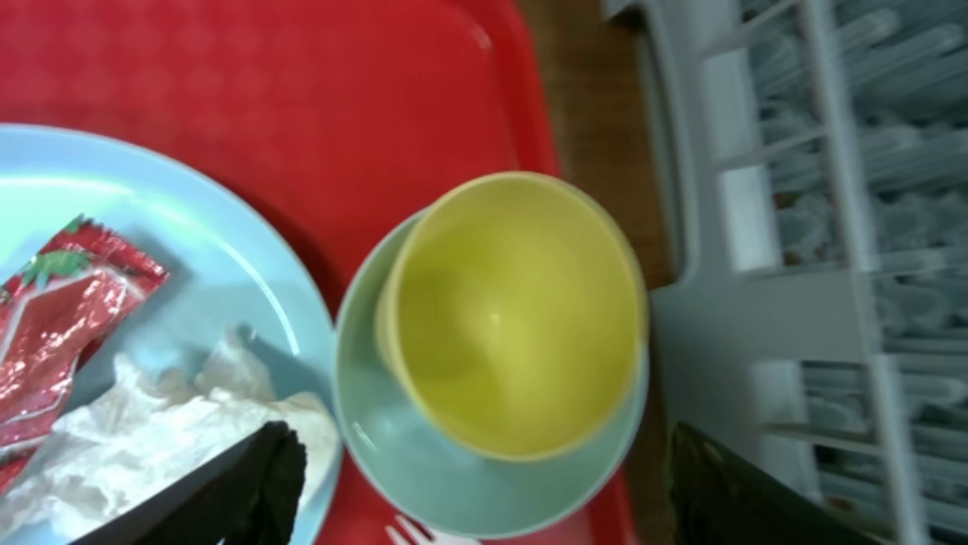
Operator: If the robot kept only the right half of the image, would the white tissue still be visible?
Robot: no
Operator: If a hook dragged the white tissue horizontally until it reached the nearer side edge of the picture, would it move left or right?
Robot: left
